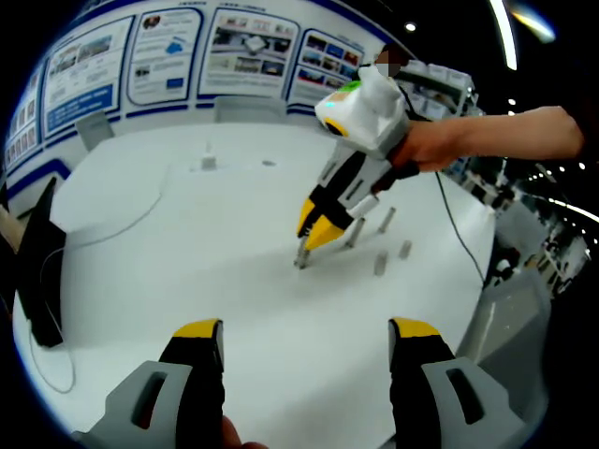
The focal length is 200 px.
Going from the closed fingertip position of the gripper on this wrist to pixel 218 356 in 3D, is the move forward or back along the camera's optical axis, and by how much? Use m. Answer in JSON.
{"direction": "back", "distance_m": 0.044}

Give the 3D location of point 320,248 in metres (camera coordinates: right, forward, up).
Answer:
(0.028, 0.309, -0.030)

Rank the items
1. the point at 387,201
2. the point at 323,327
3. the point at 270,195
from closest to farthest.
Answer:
1. the point at 323,327
2. the point at 270,195
3. the point at 387,201

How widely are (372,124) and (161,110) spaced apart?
214.8cm

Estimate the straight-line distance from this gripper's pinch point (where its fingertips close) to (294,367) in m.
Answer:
0.094

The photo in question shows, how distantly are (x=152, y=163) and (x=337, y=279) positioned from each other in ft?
1.765

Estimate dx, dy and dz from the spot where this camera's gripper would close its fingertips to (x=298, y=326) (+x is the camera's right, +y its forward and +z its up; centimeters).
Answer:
(-0.9, 8.6, -5.0)

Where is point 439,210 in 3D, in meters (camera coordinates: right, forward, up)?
(0.506, 0.610, 0.070)

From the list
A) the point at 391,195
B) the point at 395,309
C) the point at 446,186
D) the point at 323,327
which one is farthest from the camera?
the point at 446,186

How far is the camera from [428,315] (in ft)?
0.788

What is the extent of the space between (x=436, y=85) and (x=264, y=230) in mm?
2884

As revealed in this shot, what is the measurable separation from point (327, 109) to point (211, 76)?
205.6 centimetres

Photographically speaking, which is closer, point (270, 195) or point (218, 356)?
point (218, 356)

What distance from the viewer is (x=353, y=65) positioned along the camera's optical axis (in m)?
1.966

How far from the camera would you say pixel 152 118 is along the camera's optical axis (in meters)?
1.307

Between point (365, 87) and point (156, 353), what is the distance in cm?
30.7

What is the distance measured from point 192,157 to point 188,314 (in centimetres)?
44.9

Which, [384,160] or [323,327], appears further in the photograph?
[323,327]

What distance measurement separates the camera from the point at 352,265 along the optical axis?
29.5cm

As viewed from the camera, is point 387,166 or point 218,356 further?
point 387,166

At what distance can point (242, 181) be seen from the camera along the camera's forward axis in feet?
1.370

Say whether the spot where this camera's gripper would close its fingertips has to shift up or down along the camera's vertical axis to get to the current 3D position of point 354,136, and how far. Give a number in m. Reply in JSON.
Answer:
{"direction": "up", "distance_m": 0.139}

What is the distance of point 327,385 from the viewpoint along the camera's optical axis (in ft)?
0.499

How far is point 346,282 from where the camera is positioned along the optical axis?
267 mm

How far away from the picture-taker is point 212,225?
0.953 feet

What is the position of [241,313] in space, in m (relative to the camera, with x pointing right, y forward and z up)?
(-0.067, 0.198, -0.093)

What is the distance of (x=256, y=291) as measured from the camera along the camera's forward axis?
0.739ft
